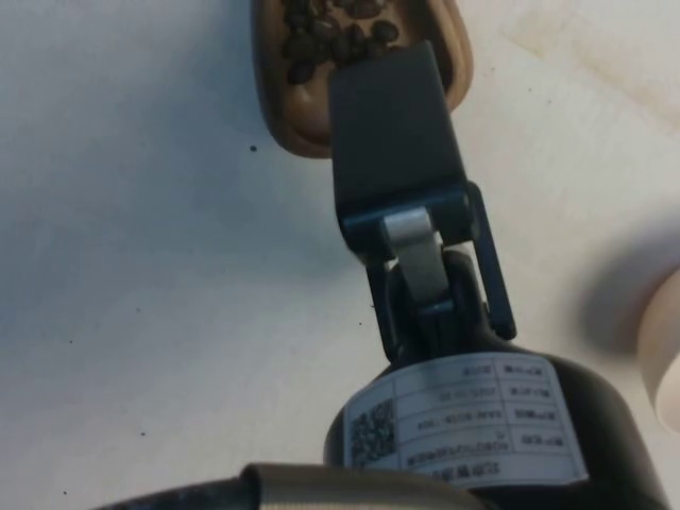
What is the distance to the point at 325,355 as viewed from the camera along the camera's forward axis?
1.120 ft

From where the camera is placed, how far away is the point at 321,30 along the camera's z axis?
220mm

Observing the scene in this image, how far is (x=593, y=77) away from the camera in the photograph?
26.7cm

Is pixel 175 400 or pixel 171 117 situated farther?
pixel 175 400

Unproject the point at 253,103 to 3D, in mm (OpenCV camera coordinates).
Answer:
(-34, -63, 251)

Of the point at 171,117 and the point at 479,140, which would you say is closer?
the point at 171,117

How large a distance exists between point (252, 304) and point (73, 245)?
8.3 centimetres

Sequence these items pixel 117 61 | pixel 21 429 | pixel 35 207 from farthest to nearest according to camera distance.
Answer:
pixel 21 429
pixel 35 207
pixel 117 61

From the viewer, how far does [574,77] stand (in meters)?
0.27

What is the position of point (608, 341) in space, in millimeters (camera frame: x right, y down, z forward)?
(152, 43, 371)

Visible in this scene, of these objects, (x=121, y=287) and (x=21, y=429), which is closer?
(x=121, y=287)

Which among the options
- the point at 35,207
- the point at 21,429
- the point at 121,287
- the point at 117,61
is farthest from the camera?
the point at 21,429

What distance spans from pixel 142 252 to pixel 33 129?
0.07 m

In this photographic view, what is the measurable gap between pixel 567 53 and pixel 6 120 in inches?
8.50

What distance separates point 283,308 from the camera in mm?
317

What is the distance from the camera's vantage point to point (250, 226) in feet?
0.93

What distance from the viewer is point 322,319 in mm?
325

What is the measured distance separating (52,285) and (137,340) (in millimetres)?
48

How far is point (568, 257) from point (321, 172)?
0.454 feet

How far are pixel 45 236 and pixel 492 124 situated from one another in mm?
193

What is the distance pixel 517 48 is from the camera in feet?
0.83

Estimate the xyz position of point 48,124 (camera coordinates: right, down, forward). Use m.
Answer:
(-0.109, -0.053, 0.243)

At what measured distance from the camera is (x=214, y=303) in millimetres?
307
